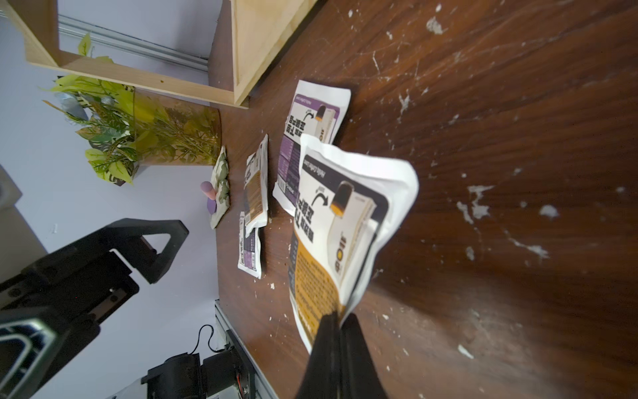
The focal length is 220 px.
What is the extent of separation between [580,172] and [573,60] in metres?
0.037

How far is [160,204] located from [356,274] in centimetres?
77.9

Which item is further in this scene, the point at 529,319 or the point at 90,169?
the point at 90,169

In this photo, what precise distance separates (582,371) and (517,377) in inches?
0.89

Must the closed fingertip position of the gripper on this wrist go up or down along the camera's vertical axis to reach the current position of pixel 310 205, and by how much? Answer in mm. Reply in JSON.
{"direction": "up", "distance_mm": 48}

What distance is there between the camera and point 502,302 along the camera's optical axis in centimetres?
9.8

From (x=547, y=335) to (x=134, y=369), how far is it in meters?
0.921

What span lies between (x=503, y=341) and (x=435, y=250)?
4.5cm

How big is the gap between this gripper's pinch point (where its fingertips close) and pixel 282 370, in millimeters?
259

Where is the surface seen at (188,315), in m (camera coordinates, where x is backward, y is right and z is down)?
(-0.702, -0.436, 0.335)

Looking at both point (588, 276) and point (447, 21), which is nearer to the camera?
point (588, 276)

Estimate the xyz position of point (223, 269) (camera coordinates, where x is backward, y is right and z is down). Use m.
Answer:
(-0.598, -0.278, 0.170)

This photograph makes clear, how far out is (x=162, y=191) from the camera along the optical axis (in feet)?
2.210

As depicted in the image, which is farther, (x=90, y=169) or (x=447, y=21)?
(x=90, y=169)

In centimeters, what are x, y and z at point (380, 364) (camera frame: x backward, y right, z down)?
(-15.4, 3.7, 10.5)

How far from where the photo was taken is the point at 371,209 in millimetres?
83

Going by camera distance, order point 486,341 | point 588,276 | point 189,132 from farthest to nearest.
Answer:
point 189,132 > point 486,341 > point 588,276

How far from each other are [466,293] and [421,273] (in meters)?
0.024

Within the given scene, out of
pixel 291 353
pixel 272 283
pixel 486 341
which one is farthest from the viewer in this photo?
pixel 272 283

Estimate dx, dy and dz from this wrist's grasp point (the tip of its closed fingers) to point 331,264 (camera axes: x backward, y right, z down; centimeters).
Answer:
(-0.2, 0.1, -2.5)

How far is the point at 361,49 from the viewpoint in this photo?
16.2 centimetres

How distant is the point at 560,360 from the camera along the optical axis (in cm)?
8.4

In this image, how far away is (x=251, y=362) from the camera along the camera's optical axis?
0.416 m

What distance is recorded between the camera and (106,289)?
204 millimetres

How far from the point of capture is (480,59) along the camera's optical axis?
102 millimetres

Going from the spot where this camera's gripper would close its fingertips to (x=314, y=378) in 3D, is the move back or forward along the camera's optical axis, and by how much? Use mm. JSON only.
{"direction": "back", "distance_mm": 32}

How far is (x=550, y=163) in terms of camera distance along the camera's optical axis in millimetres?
85
